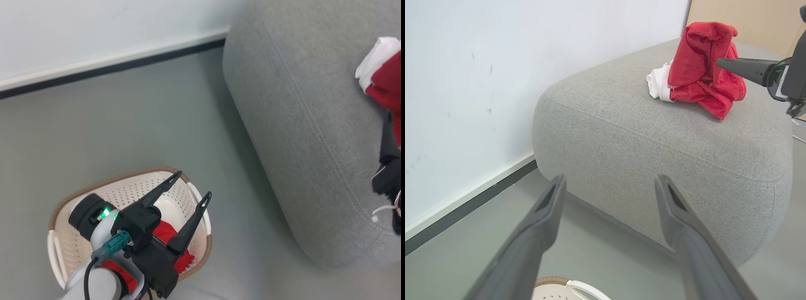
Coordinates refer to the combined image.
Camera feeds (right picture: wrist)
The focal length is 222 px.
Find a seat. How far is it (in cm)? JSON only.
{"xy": [664, 146], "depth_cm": 38.8}
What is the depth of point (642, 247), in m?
0.575
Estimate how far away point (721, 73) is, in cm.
36.8
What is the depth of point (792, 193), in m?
0.763
